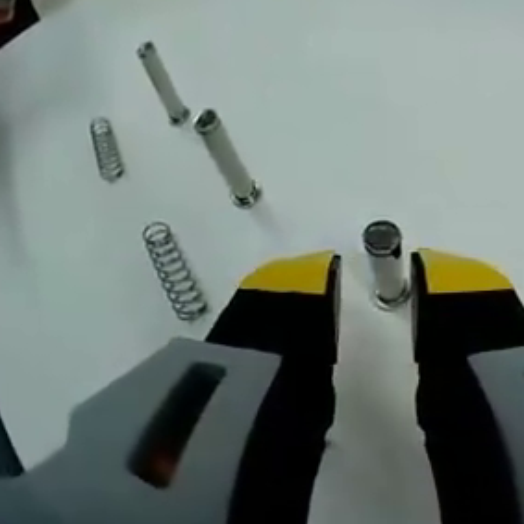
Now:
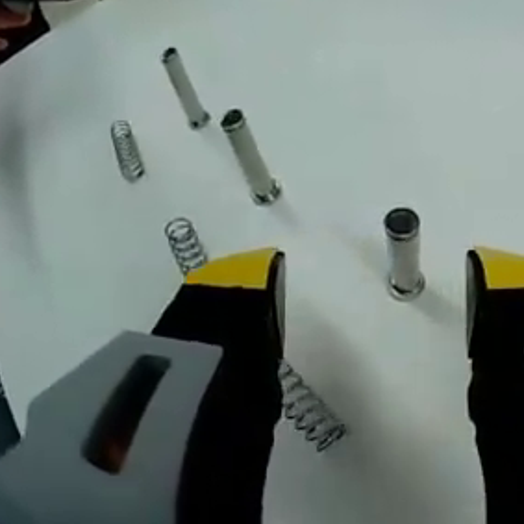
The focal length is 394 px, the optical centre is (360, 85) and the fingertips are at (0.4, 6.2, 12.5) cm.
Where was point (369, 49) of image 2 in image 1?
[355, 40]
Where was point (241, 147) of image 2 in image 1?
[217, 148]
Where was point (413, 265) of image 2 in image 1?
[397, 277]
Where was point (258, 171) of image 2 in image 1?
[237, 172]
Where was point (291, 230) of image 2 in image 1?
[271, 234]
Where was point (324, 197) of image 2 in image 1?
[306, 197]
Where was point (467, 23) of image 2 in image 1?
[457, 13]
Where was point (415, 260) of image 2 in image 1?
[399, 272]
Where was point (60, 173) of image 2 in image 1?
[43, 171]
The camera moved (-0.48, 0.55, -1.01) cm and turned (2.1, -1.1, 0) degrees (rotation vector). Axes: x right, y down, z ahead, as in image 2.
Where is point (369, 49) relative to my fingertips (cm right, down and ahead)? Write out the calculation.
Match in image 1: (355, 40)
Lens distortion: small
With the camera's turn undone = (355, 40) rotated by (-2.1, 1.1, 0) degrees = (363, 55)
Disparity in x = 363 - 369 = -6 px, too small to triangulate
Depth by eye ≈ 29.9 cm
Right of the camera = (x - centre x) · depth / focal length = (369 - 360) · 29.9 / 394 = 0.7 cm
Down from the camera = (y - centre y) · depth / focal length = (49 - 85) · 29.9 / 394 = -2.7 cm
Offset = (right, down, depth) - fingertips = (0.7, -2.7, 29.9) - (0.4, 6.2, 12.5) = (0.3, -8.9, 17.4) cm
Between the fingers? no
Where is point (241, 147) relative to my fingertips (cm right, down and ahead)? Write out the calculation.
Match in image 1: (217, 148)
Lens distortion: too large to triangulate
Depth by eye ≈ 17.2 cm
Right of the camera ≈ -5.4 cm
Down from the camera ≈ 2.8 cm
Offset = (right, down, depth) - fingertips = (-5.4, 2.8, 17.2) - (0.4, 6.2, 12.5) = (-5.8, -3.4, 4.7) cm
Between the fingers? no
